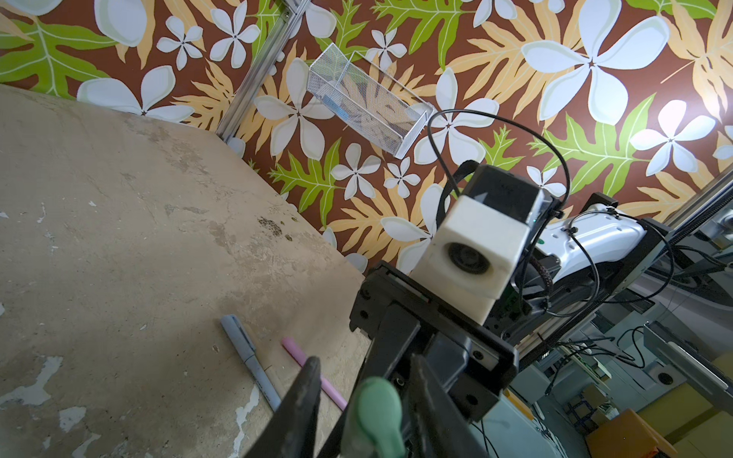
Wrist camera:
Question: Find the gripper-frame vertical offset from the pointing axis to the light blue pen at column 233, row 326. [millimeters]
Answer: You'd move 148 millimeters down.

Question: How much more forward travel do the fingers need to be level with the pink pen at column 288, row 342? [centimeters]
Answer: Something like 18.7 centimeters.

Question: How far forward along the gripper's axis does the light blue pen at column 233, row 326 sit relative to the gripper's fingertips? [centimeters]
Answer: 16.2 centimeters or so.

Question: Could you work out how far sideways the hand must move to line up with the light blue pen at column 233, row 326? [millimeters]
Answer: My estimate is 153 millimeters to the left.

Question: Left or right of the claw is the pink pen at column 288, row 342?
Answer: Left for the pink pen at column 288, row 342.

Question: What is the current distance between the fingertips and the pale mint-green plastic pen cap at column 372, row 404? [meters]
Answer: approx 0.029 meters

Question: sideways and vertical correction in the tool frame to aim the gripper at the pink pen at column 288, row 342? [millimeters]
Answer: Go 101 millimeters to the left and 201 millimeters down.

